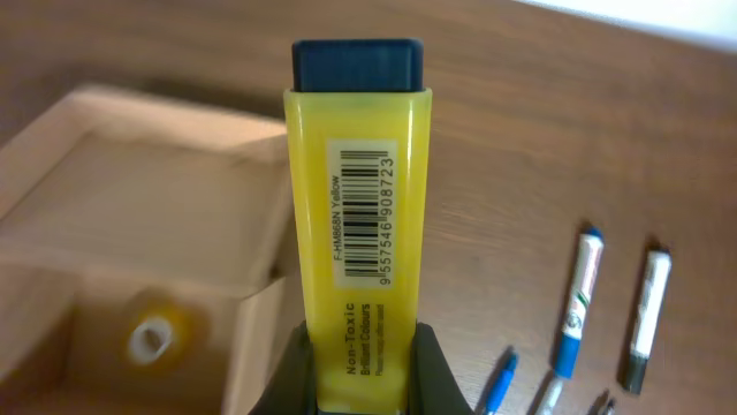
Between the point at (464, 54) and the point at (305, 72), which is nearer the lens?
the point at (305, 72)
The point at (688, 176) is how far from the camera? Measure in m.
0.364 m
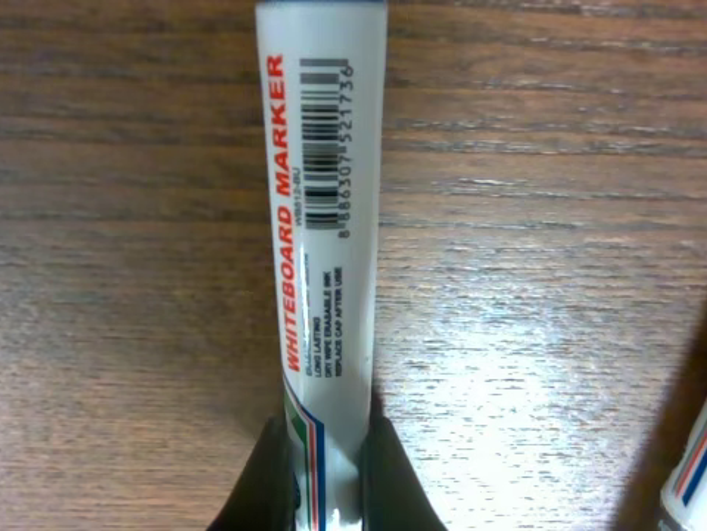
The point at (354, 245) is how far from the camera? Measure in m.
0.069 m
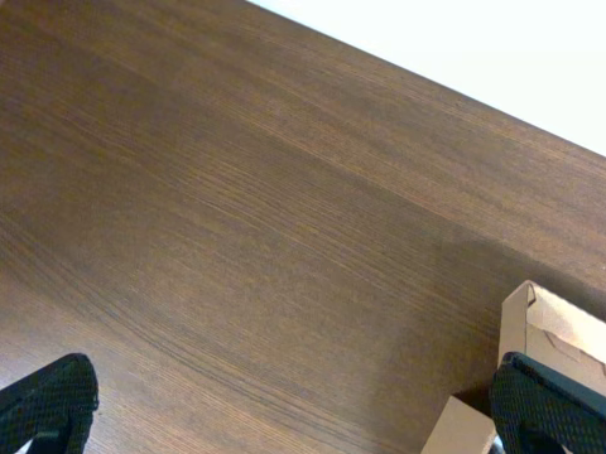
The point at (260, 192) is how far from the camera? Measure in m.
0.467 m
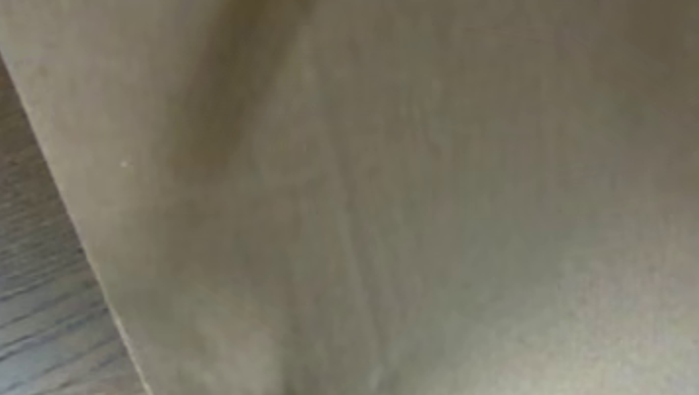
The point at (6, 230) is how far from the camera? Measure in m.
0.168 m
